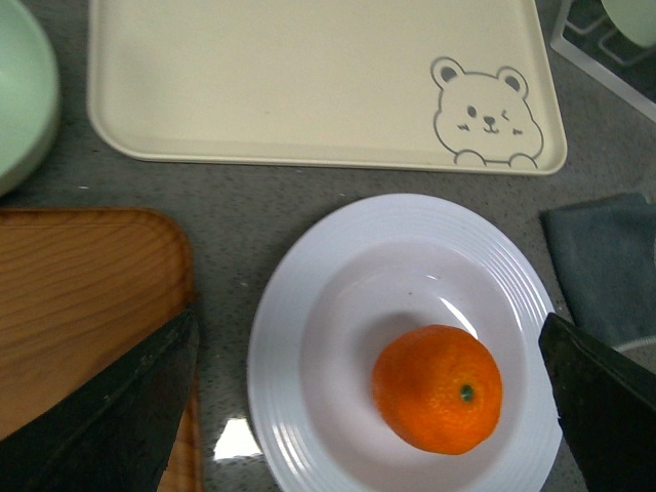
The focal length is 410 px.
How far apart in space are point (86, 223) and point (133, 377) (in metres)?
0.19

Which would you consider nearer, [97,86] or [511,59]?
[97,86]

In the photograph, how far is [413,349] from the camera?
0.755ft

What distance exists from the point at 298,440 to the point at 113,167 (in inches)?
7.90

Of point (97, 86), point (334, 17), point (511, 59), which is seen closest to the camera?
point (97, 86)

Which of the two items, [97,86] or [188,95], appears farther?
[188,95]

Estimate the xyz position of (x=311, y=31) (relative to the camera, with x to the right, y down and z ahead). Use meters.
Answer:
(-0.013, -0.179, 0.329)

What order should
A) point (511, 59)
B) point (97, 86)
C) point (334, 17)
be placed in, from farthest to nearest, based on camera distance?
point (511, 59) → point (334, 17) → point (97, 86)

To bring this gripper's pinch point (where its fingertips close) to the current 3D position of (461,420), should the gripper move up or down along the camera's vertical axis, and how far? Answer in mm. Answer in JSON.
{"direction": "down", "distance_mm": 67}

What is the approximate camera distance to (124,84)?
26.9cm

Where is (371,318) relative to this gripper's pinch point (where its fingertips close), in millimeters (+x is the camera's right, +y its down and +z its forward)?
(19, 26, 173)

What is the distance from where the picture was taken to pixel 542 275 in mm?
336

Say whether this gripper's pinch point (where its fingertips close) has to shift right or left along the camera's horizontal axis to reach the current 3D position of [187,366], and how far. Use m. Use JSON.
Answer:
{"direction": "left", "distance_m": 0.042}

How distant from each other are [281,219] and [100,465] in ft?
0.74

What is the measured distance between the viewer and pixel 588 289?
0.33 meters

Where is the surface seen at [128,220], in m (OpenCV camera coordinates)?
(-0.118, -0.019, 0.242)

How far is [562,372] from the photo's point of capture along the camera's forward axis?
9.1cm

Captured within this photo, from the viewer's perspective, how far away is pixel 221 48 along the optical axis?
300 mm

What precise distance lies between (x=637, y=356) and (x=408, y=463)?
0.23m

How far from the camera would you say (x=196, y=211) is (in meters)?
0.27

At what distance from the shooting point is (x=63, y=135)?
0.827 ft

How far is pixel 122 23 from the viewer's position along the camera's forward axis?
0.917 ft

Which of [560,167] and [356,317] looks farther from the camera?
[560,167]

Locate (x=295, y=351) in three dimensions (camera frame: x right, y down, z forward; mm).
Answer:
(-18, 57, 237)

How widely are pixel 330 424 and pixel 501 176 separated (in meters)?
0.25

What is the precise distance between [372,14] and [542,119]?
0.19 m

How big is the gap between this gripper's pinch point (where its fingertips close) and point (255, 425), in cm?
14.4
